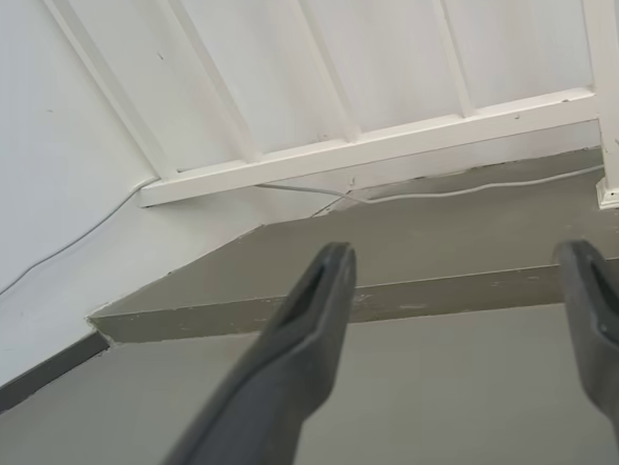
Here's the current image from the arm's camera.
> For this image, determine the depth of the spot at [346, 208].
About 105.4 centimeters.
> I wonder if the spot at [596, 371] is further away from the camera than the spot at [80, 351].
No.
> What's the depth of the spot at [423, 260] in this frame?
About 80.1 centimeters.
